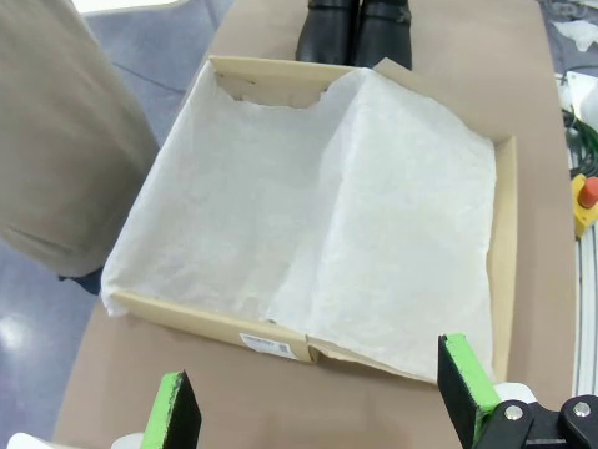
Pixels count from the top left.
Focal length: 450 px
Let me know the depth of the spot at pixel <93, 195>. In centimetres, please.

It's about 62.1 centimetres away.

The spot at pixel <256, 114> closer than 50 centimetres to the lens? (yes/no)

no

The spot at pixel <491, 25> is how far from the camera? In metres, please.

The spot at pixel <491, 25> sits about 0.718 metres away.

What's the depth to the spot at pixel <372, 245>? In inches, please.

The spot at pixel <372, 245> sits about 17.5 inches away.

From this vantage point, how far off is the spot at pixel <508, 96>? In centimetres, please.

Depth: 64.2 centimetres.

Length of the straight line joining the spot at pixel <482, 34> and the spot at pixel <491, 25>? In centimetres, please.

~3.5 centimetres

